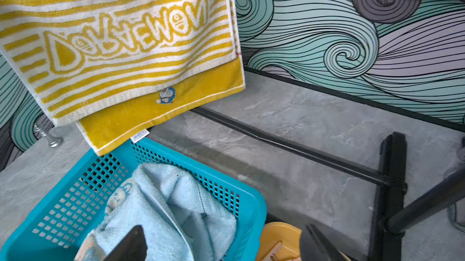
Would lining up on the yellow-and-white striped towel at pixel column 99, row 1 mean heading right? Nope
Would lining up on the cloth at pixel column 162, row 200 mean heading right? Nope
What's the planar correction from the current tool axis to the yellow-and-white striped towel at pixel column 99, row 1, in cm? Left 16.4 cm, up 8.1 cm
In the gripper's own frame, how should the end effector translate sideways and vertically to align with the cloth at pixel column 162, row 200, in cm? Left 9.3 cm, down 18.9 cm
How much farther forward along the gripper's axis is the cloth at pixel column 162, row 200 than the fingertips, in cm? 19.4 cm
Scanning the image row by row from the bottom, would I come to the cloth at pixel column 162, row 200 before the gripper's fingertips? Nope
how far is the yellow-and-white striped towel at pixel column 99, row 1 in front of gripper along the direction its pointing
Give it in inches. 10.3 in
